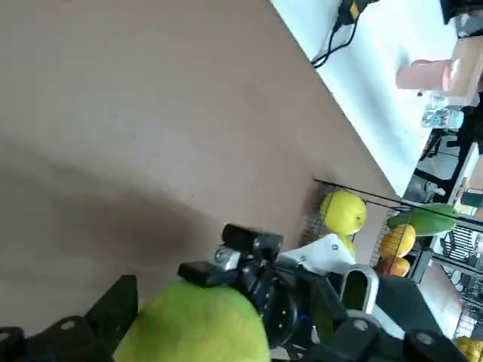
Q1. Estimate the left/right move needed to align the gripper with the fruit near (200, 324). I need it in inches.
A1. 0.4 inches to the left

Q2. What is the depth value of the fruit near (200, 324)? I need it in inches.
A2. about 5.3 inches

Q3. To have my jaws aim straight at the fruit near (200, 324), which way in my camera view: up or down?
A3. down

